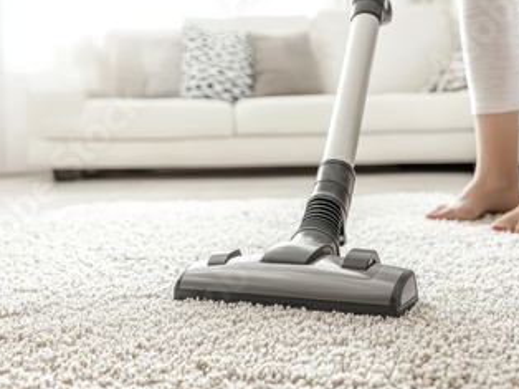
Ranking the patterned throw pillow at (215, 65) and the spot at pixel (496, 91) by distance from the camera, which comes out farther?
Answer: The patterned throw pillow at (215, 65).
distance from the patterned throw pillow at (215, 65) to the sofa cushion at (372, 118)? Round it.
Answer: About 58 centimetres.
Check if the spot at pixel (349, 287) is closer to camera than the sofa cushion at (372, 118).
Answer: Yes.
